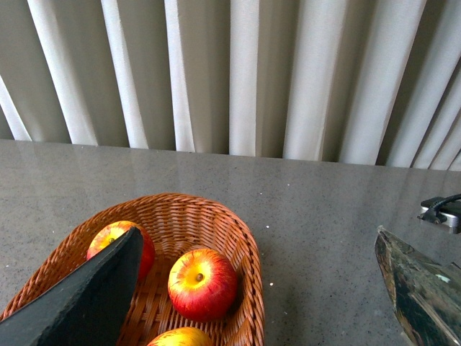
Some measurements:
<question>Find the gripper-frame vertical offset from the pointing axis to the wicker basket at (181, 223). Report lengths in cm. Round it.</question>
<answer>Go 19 cm down.</answer>
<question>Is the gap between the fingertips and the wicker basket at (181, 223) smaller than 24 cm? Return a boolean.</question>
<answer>False</answer>
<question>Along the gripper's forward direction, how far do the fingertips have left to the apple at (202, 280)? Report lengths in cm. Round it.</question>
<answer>11 cm.</answer>
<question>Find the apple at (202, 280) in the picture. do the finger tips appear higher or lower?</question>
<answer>The finger tips are higher in the picture.</answer>
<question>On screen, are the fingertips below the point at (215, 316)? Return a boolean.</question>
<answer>False.</answer>
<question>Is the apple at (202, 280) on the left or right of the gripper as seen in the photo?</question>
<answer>Left, no doubt.</answer>
